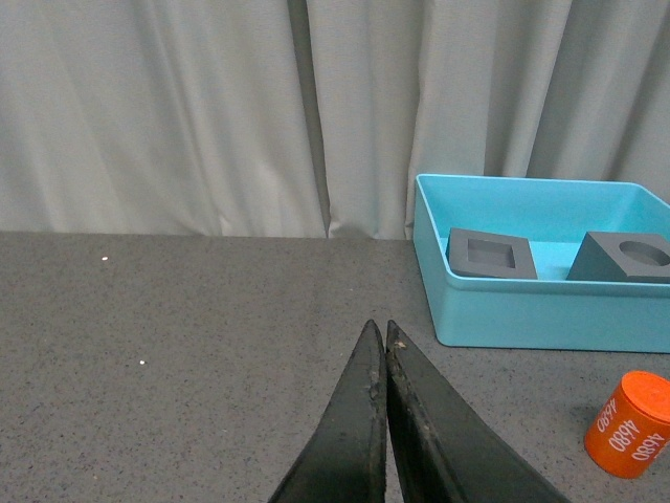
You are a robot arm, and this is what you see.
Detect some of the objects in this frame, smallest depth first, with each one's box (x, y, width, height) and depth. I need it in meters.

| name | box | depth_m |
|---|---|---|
| orange cylinder | [584, 371, 86, 108] | 0.319 |
| light blue plastic bin | [414, 175, 256, 178] | 0.416 |
| dark gray block | [567, 232, 103, 51] | 0.483 |
| dark gray block | [447, 227, 90, 52] | 0.485 |

